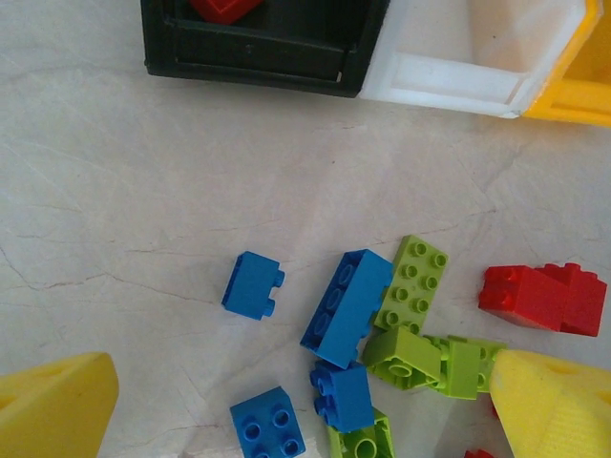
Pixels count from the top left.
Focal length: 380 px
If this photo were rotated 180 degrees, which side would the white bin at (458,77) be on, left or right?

Left.

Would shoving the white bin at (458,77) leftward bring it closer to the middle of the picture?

Yes.

